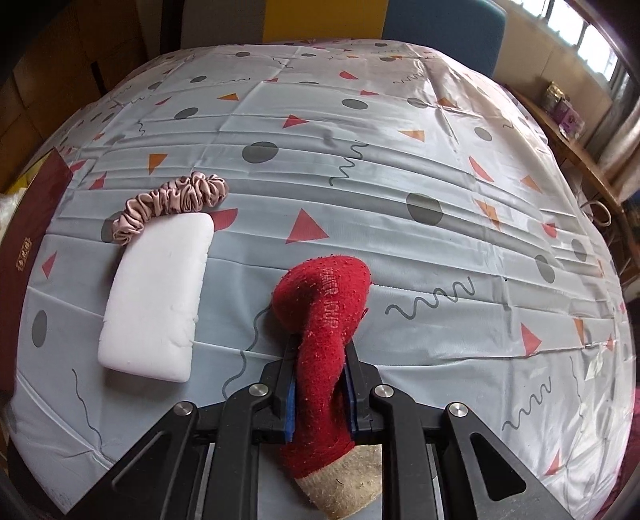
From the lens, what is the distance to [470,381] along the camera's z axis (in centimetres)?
11.9

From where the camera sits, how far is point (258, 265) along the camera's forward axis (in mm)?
140

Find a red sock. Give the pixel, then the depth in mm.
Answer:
(324, 296), 102 mm

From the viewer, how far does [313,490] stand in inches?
3.36

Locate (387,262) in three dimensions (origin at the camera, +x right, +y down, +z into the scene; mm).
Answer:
(43, -10, 147)

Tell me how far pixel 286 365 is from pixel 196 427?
43 millimetres

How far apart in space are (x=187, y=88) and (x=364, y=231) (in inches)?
14.73

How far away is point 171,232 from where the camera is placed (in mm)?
122

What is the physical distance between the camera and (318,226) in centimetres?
15.5

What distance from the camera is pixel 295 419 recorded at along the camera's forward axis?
8.3 centimetres

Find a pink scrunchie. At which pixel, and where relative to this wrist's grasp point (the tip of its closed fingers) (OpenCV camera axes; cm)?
[172,199], offset (-8.9, -8.5, -0.4)

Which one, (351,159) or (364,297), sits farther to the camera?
(351,159)

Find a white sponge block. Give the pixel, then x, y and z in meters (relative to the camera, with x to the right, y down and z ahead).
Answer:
[156, 296], at (-0.081, 0.009, 0.105)

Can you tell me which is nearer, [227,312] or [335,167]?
[227,312]

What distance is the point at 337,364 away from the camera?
88 mm

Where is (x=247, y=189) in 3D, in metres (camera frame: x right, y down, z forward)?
(-0.050, -0.065, 0.164)

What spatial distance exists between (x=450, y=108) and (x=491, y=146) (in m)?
0.083

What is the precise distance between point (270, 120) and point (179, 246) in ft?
0.551

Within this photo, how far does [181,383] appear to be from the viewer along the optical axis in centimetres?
10.8

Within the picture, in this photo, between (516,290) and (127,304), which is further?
(516,290)

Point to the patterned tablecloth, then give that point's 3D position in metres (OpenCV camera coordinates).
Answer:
(360, 119), at (0.044, -0.167, 0.216)
